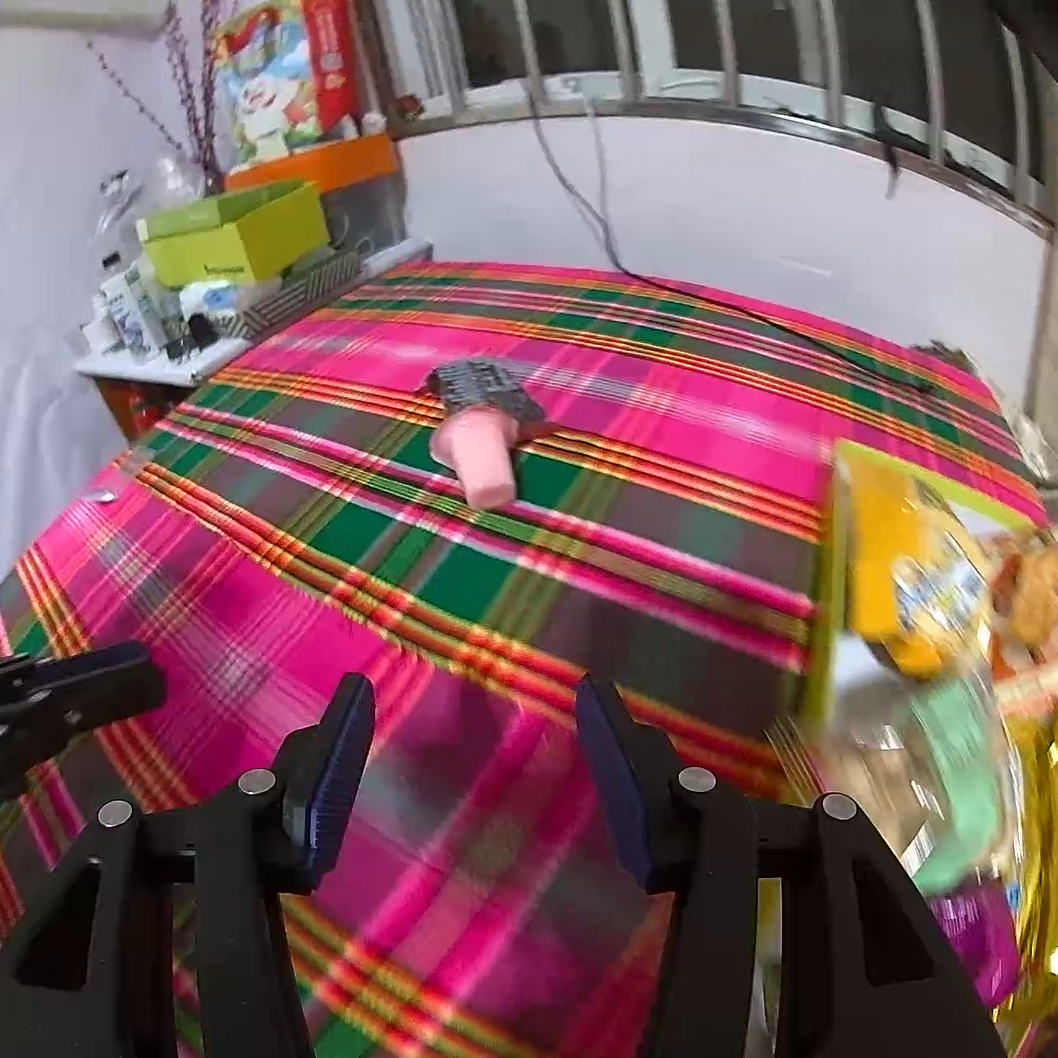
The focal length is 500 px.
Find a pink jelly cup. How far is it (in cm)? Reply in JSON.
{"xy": [474, 442], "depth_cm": 24.8}
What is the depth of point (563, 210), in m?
0.612
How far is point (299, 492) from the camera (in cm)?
29.4
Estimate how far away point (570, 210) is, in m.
0.606
